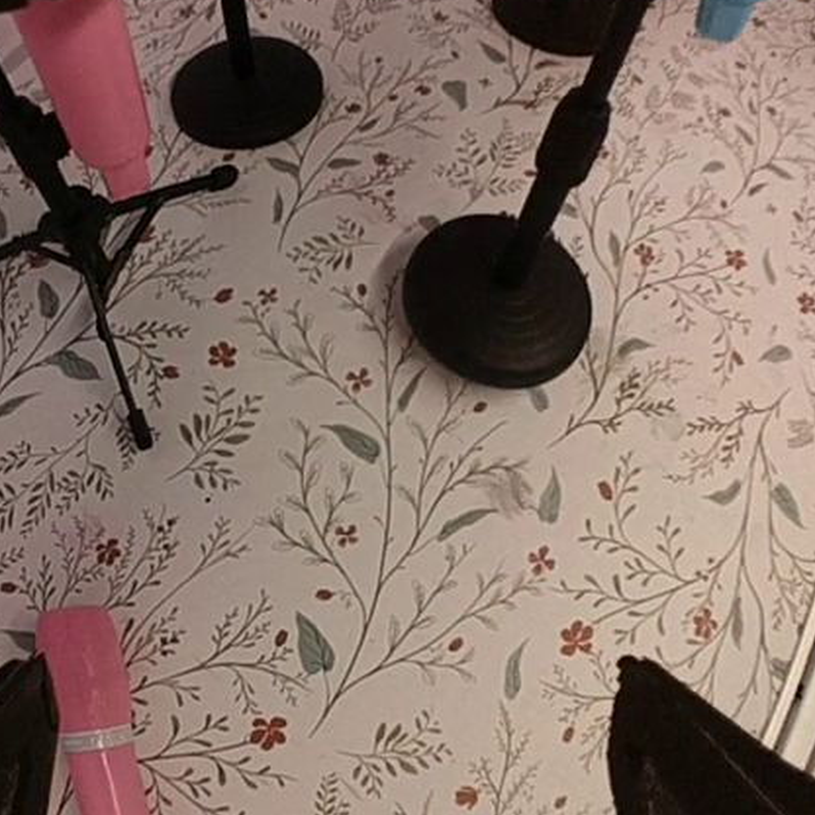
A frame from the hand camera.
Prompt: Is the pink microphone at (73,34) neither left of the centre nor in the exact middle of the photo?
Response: no

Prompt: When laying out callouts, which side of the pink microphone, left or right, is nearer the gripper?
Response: right

